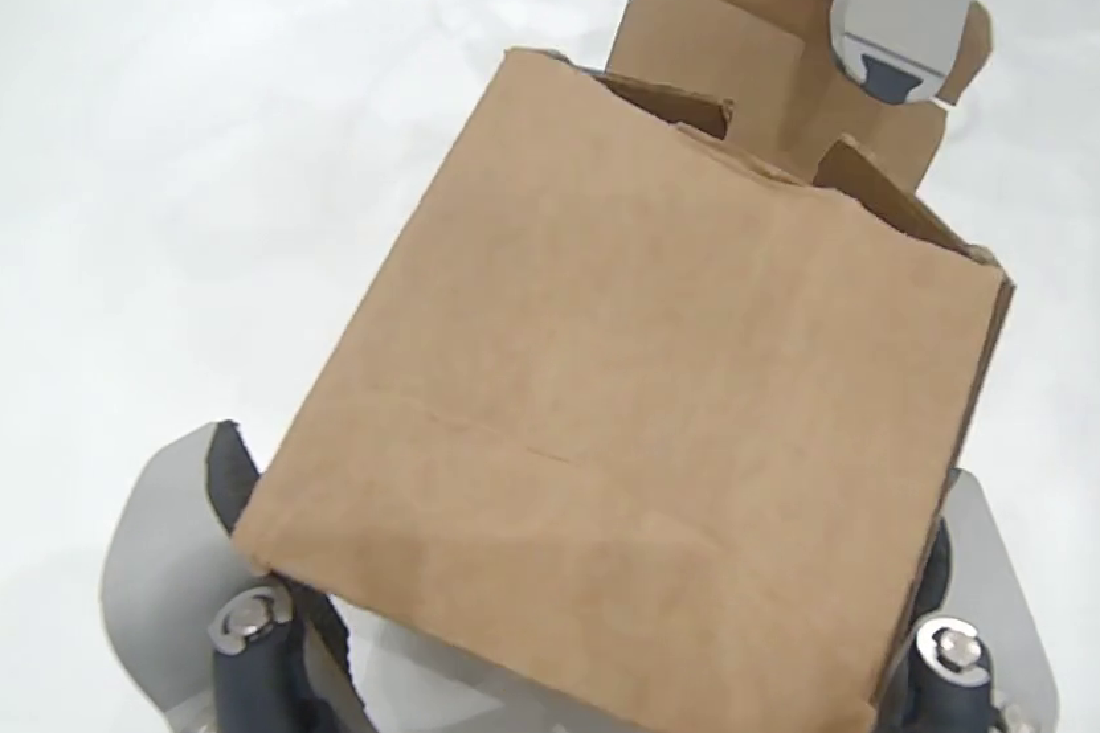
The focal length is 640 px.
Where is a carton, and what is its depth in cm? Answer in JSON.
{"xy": [633, 428], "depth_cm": 8.5}
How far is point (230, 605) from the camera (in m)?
0.08
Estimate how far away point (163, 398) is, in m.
0.16
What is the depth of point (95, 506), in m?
0.15
